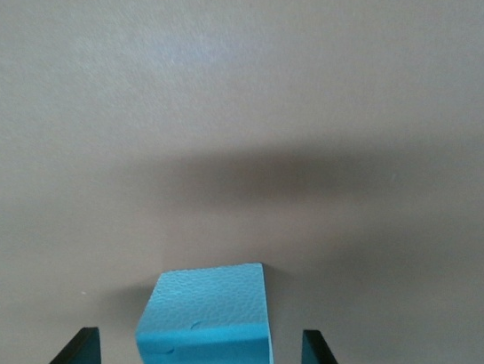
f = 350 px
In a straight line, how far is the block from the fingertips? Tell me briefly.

From the fingertips, the distance to the block comes to 1.9 cm.

